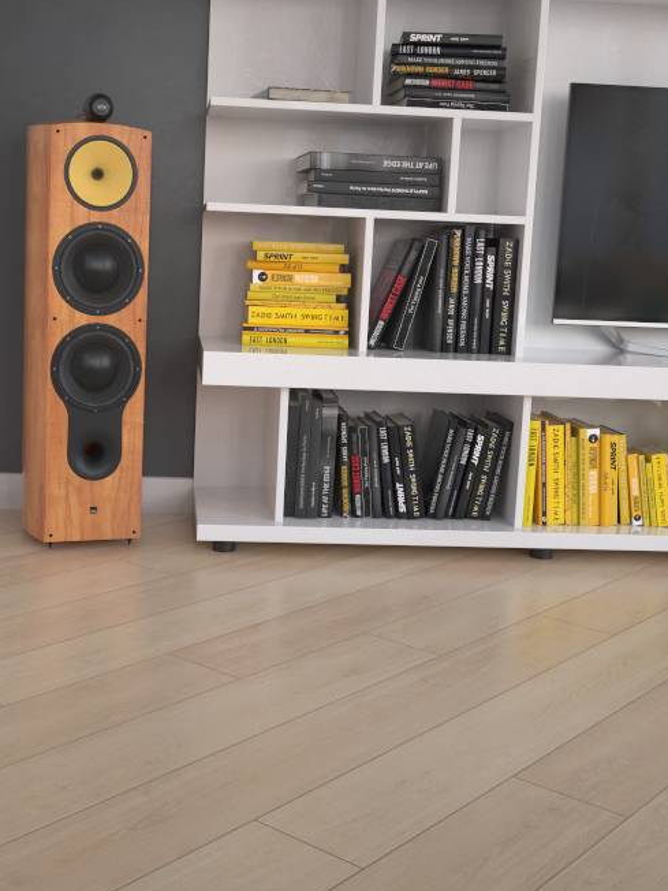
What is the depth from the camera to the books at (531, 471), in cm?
313.2
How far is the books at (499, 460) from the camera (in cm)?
318.0
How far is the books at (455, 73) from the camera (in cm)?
310.1
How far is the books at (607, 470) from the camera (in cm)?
317.5
